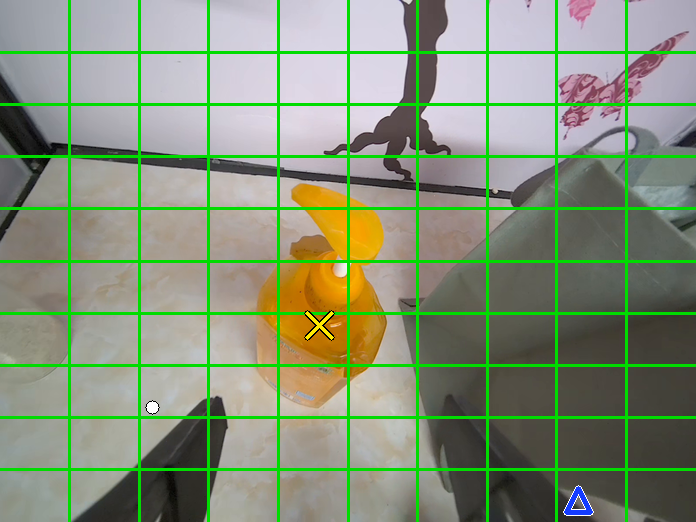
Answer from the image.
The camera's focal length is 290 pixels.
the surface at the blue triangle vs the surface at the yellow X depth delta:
18.5 centimeters
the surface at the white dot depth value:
29.7 centimeters
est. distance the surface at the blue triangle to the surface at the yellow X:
41.2 centimeters
